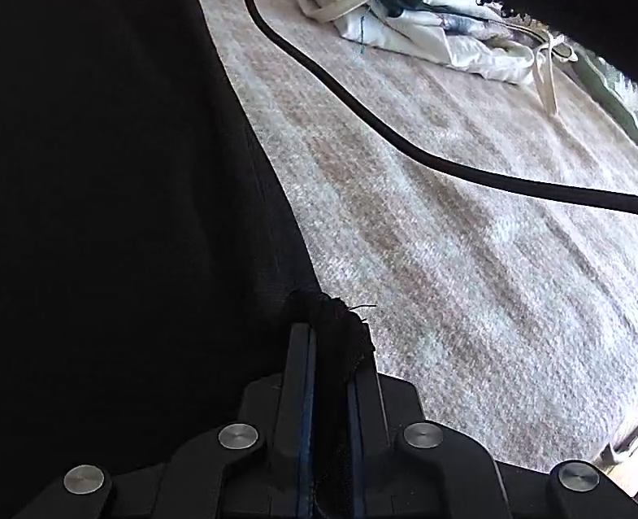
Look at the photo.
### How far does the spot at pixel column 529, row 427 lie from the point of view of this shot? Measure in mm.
161 mm.

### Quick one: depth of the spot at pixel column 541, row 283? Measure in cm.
22.0 cm.

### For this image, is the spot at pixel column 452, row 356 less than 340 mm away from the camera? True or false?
True.

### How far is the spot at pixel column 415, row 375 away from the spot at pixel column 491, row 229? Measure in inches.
3.9 in.

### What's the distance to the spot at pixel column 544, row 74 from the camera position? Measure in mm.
384 mm.

